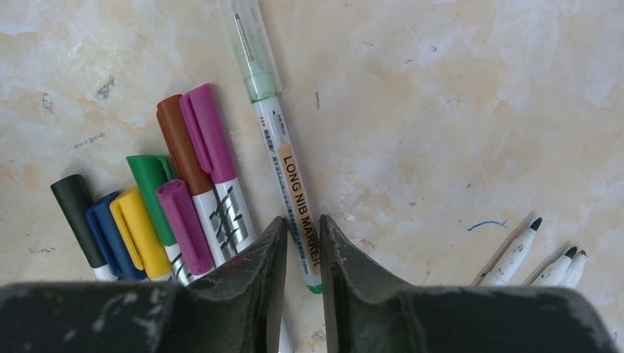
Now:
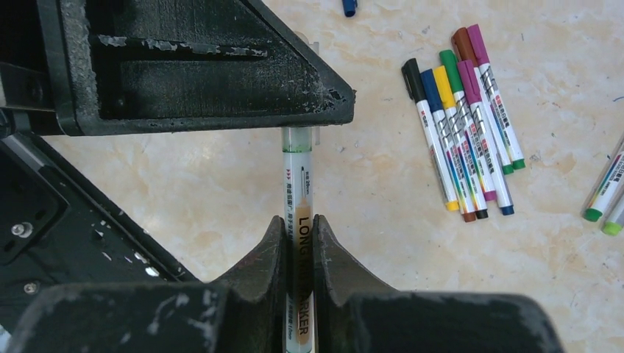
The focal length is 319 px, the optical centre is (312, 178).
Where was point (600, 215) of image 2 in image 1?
out of view
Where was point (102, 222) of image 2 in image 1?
out of view
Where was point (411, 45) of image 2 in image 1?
[80, 129]
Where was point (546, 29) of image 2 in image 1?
[369, 82]
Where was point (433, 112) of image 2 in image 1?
hidden
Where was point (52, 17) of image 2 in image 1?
out of view
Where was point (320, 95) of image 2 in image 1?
moved
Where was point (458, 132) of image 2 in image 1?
hidden
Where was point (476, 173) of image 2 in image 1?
out of view
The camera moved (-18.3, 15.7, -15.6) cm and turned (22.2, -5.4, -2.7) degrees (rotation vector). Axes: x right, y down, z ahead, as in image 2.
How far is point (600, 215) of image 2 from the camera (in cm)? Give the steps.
Match in image 1: out of view, so can't triangulate
Depth ≈ 25.8 cm
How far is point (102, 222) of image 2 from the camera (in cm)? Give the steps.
Match in image 1: out of view, so can't triangulate
Depth ≈ 28.0 cm
